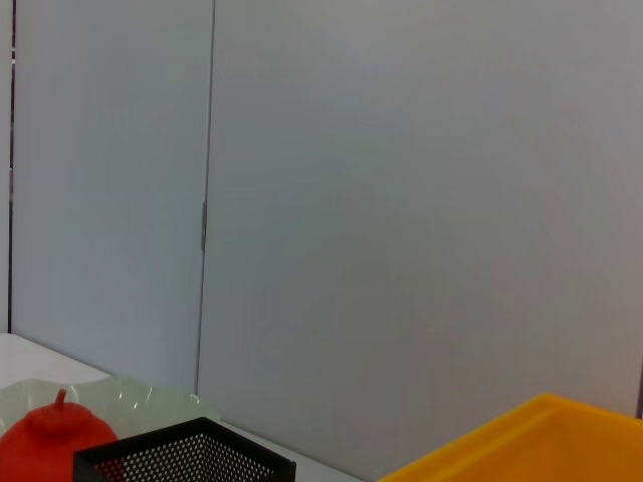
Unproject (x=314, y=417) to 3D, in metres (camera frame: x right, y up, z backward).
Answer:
(-0.012, -0.150, -0.525)

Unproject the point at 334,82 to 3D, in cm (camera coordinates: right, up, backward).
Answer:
(0.5, 13.0, -49.5)

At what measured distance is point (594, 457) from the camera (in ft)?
1.096

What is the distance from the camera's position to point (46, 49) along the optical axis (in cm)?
76.3

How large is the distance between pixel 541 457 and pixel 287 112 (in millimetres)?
335

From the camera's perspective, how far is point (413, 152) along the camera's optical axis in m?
0.454

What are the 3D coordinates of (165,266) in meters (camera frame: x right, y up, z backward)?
(-0.171, -0.025, -0.641)

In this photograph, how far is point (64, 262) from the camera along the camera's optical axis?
2.503 ft

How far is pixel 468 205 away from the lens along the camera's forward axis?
0.430 m

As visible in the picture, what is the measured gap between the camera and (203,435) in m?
0.318

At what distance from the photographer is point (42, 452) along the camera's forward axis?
0.396m

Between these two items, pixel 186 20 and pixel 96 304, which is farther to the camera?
pixel 96 304

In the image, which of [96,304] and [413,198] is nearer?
[413,198]

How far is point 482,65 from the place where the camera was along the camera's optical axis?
419 mm

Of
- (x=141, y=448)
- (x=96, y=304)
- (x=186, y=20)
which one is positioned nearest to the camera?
(x=141, y=448)

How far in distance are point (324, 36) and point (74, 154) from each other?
38.7 cm

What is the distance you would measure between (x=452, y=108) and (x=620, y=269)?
6.11 inches

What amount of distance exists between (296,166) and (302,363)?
0.171 metres

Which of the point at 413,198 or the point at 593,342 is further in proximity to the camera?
the point at 413,198

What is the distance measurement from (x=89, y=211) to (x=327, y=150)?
1.175 feet

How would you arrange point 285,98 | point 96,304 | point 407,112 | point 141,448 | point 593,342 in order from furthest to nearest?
point 96,304 > point 285,98 > point 407,112 > point 593,342 > point 141,448

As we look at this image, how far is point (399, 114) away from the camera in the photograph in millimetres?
460

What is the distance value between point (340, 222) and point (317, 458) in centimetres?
20.3
